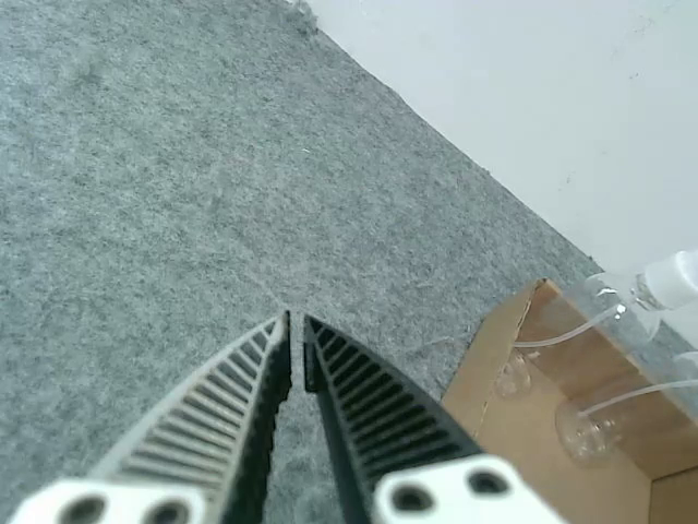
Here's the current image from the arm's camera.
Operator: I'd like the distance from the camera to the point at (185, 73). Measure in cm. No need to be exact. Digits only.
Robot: 32
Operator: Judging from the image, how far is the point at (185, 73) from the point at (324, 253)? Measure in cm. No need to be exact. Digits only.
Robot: 15
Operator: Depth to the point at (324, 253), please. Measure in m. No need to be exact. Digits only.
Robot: 0.29
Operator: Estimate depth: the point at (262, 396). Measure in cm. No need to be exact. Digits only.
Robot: 10
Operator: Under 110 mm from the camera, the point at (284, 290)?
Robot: No
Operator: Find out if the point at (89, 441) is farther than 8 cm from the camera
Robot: Yes
